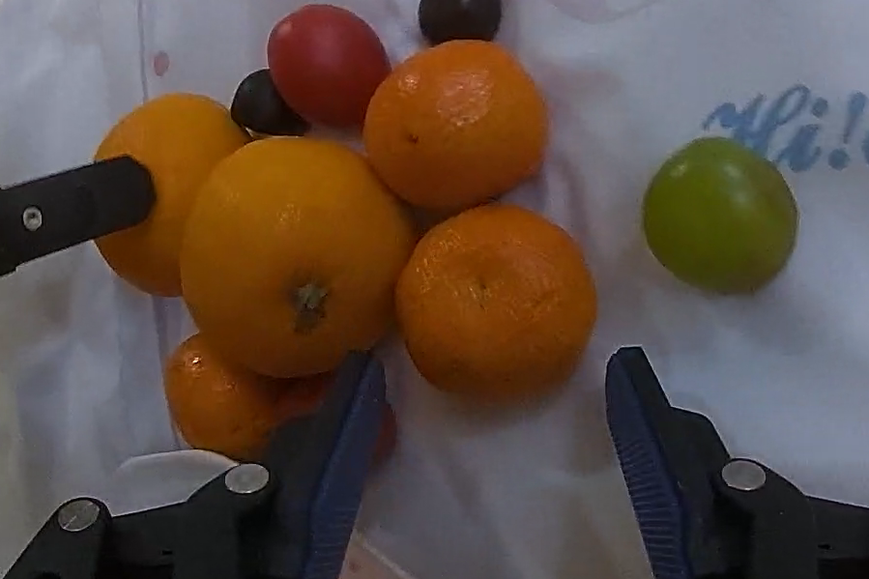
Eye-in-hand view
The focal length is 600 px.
Give me the width of the small orange near (457, 118), please. Answer in millimeters. About 41 mm
Who is nearer to the camera, the small orange near (457, 118) or the green fruit near (720, 214)? The green fruit
